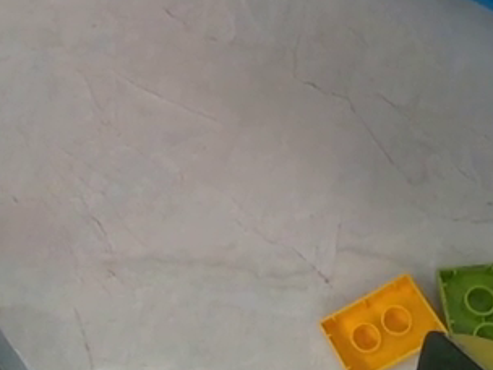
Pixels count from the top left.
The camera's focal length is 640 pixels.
1. Which object has less sideways clearance from the picture's right border, the green brick @ 480,302 or the orange brick @ 383,331?
the green brick
2. If someone pokes the left side of the green brick @ 480,302 from the camera's perspective, does it slide farther or closer with respect to the orange brick @ 383,331?
farther
